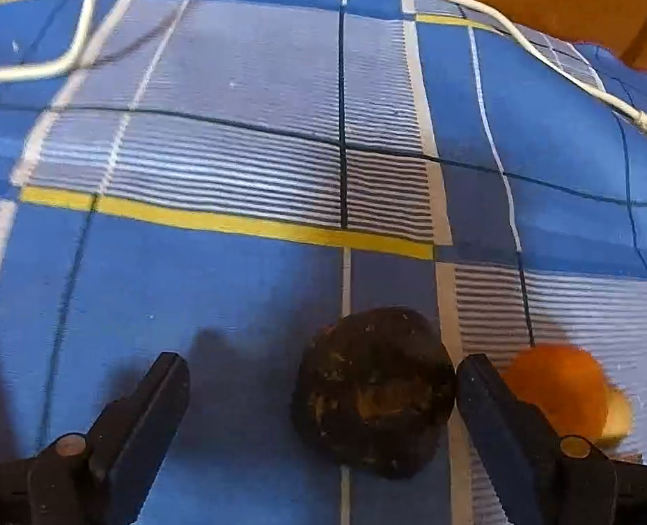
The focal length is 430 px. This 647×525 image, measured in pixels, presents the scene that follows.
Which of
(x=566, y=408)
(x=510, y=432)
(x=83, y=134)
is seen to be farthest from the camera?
(x=83, y=134)

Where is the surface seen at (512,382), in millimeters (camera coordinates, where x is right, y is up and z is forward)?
(60, -39, 124)

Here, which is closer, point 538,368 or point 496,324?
point 538,368

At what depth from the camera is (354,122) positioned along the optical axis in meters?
0.187

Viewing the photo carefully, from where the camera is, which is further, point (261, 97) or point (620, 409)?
point (261, 97)

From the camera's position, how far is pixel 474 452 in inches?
5.19

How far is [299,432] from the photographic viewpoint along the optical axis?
0.125 meters

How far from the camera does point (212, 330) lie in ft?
0.440

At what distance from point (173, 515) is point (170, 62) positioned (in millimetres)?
191

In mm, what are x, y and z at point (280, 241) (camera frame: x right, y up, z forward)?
(-15, 7, 153)

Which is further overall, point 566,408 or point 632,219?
point 632,219

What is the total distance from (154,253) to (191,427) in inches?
2.38

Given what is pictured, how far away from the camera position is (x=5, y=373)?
4.28 inches

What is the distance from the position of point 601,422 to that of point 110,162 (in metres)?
0.201

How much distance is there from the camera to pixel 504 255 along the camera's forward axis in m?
0.171

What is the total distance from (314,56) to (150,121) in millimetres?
92

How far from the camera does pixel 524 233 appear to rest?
7.05 inches

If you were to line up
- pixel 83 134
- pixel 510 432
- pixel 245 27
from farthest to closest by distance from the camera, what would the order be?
pixel 245 27, pixel 83 134, pixel 510 432

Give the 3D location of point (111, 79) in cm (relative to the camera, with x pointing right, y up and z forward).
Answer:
(-10.0, 8.5, 17.1)

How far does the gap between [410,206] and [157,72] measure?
0.133m

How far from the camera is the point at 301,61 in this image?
0.200m

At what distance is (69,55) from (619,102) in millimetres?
346

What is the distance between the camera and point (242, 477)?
0.378ft
